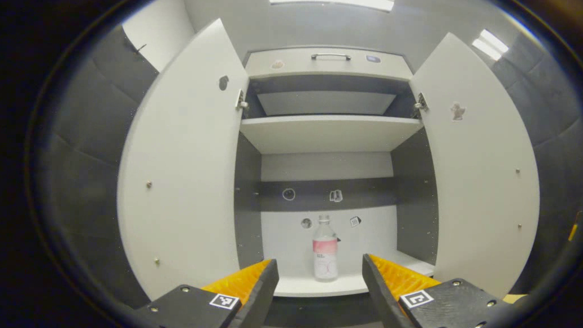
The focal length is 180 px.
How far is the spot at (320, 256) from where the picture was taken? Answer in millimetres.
About 426 mm.
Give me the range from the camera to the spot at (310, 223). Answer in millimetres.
About 585 mm.
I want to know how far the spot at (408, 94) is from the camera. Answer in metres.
About 0.444 m.
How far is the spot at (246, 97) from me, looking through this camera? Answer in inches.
About 19.0 in.
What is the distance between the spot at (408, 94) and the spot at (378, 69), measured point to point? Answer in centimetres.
About 13.2 cm.
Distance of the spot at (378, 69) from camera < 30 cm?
No.
